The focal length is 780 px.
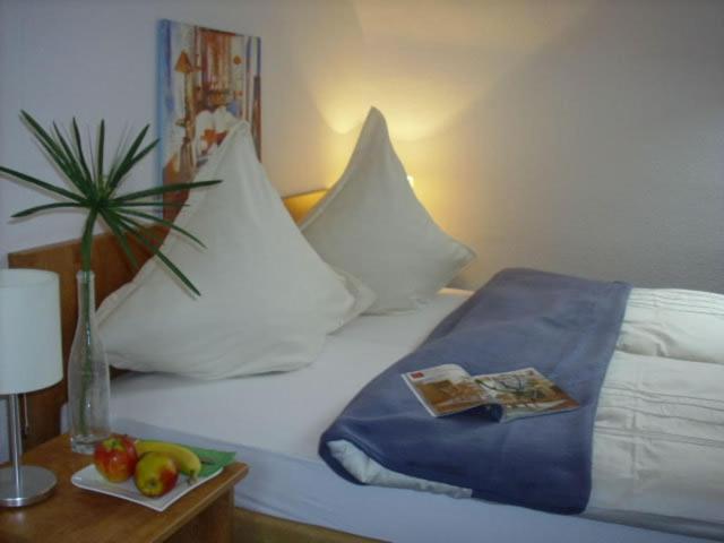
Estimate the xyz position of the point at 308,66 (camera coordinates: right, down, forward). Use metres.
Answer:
(-0.23, -0.87, 3.30)

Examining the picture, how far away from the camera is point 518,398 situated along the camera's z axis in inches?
69.6

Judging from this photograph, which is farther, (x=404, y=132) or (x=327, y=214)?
(x=404, y=132)

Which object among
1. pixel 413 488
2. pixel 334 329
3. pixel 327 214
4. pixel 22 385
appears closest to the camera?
pixel 22 385

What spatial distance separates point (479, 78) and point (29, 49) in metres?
2.48

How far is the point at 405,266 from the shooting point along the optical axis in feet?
9.14

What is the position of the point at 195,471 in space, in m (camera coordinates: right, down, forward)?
(-0.31, 0.38, 1.46)

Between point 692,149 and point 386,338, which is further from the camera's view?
point 692,149

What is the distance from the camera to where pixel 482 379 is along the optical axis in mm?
1894

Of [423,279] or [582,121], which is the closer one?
[423,279]

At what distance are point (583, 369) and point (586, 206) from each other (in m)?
1.94

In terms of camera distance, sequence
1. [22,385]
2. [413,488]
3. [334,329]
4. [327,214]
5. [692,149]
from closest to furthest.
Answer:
[22,385], [413,488], [334,329], [327,214], [692,149]

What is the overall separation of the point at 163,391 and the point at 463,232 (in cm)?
235

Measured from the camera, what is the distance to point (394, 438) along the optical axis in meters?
1.60

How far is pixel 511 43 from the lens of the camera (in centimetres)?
376

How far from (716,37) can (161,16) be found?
245 centimetres

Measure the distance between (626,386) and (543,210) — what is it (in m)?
2.05

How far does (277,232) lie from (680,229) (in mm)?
2220

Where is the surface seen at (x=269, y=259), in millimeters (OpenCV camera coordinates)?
(-255, -33, 2148)

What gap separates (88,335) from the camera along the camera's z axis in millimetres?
1598

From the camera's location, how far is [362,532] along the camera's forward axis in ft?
5.22

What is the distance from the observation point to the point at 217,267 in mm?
2027

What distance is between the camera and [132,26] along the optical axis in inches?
85.0
